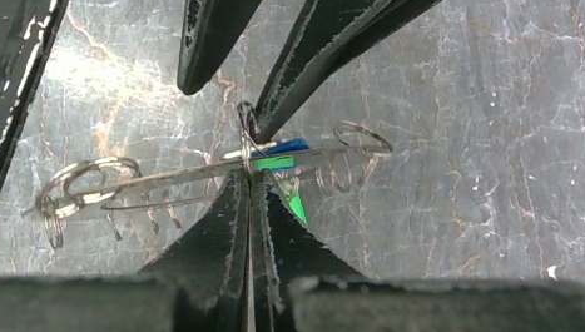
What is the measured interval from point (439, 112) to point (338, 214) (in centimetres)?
10.0

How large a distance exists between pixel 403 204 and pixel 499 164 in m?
0.076

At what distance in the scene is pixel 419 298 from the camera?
3.4 centimetres

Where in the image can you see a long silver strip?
[142,181]

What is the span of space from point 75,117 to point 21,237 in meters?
0.075

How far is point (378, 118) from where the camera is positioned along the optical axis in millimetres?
360

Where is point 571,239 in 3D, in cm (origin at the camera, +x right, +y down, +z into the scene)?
(18.8, 4.9, 38.4)

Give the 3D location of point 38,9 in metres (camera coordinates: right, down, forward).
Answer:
(-0.156, -0.096, 0.315)

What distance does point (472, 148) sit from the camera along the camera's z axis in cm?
37.4

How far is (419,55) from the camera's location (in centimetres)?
37.4

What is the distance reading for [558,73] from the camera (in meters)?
0.399

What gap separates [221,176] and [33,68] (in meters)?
0.131

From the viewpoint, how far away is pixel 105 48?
0.323 m

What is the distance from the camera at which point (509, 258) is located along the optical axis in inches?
14.58

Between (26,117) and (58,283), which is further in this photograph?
(26,117)

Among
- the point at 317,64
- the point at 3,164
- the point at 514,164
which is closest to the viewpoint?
the point at 317,64

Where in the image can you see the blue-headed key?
(279, 149)

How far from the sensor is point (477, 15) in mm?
389

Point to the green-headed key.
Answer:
(295, 207)

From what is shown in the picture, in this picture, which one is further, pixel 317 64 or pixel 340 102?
pixel 340 102
